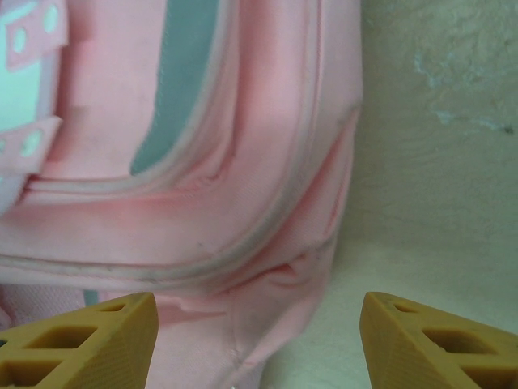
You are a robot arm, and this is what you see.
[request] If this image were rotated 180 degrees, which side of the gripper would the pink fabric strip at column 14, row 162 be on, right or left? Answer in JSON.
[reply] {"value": "right"}
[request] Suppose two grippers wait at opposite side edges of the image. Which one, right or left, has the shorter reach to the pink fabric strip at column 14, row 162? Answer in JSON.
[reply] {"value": "left"}
